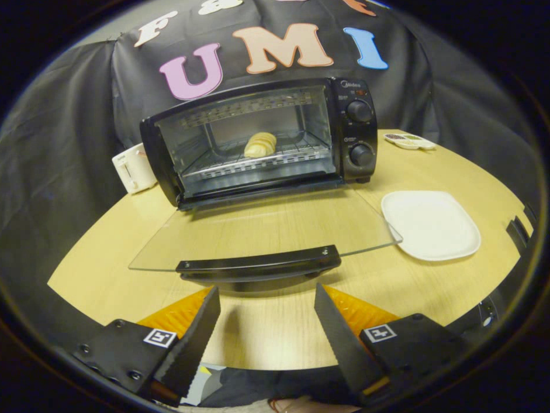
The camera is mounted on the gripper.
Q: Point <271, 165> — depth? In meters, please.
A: about 0.299 m
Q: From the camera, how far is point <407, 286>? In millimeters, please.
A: about 139 mm
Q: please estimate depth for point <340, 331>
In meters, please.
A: about 0.078 m
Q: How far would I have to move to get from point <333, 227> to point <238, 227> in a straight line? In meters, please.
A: about 0.132 m
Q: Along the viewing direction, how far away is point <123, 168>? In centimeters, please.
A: about 44.9 cm
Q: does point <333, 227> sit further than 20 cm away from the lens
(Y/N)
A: Y
